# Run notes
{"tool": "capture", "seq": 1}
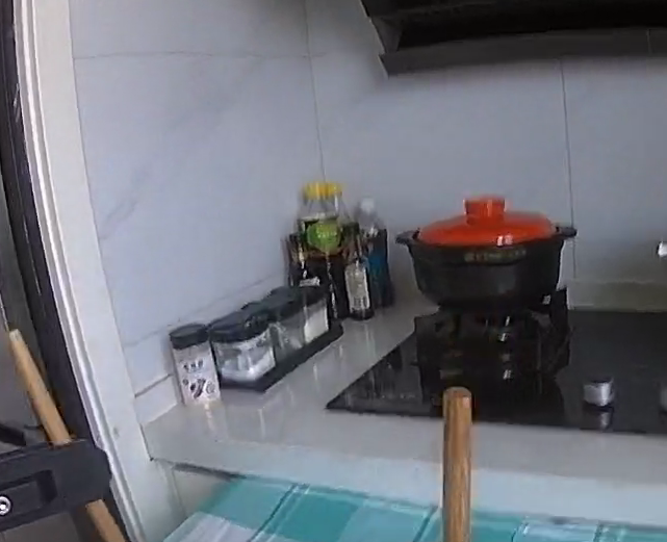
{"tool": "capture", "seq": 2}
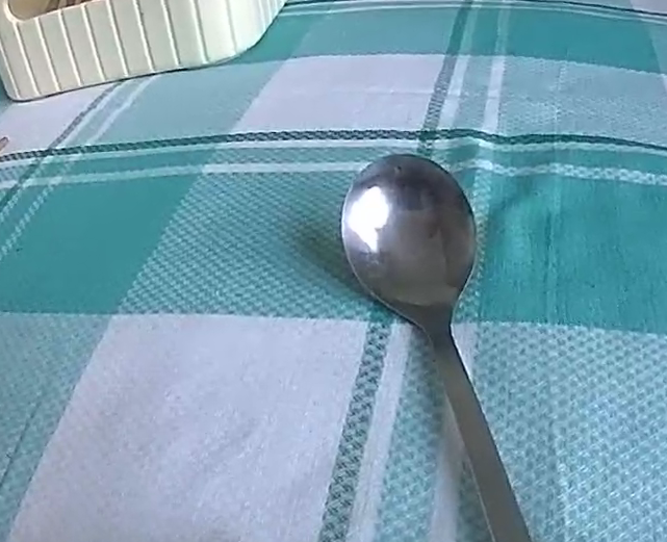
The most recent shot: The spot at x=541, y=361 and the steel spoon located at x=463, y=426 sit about 3 cm from each other.
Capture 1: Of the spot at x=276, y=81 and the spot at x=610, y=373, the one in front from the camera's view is the spot at x=610, y=373.
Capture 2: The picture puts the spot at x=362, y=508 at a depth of 13 cm.
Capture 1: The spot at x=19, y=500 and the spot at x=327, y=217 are 101 cm apart.
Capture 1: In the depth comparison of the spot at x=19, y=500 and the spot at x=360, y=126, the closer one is the spot at x=19, y=500.
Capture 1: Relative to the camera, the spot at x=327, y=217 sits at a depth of 115 cm.
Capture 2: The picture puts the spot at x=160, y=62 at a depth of 31 cm.
